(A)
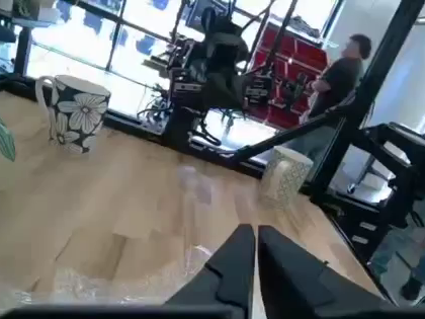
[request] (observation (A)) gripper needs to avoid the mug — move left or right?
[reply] Right
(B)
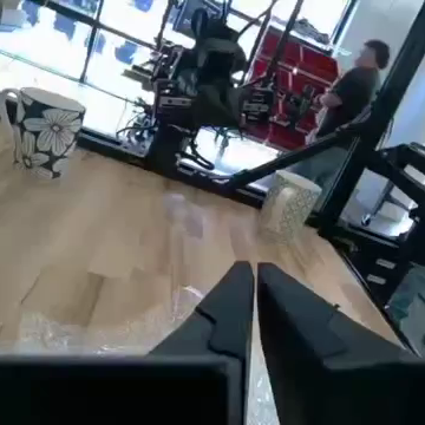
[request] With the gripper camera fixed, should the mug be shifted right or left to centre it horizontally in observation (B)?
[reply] Right
